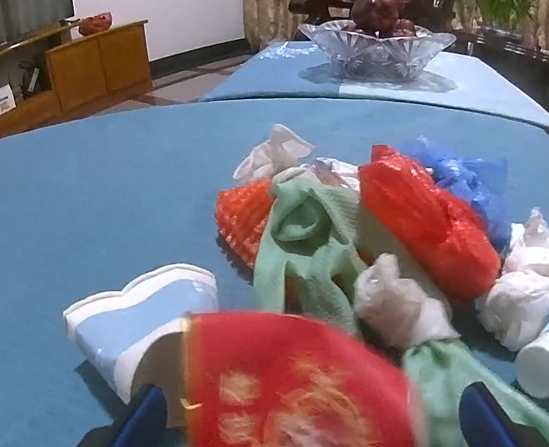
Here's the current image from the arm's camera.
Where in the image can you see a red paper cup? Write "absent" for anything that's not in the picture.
(299, 440)
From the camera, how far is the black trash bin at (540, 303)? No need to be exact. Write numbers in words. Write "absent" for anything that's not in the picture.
absent
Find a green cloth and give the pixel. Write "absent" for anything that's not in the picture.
(305, 250)
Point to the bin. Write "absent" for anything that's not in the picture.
absent
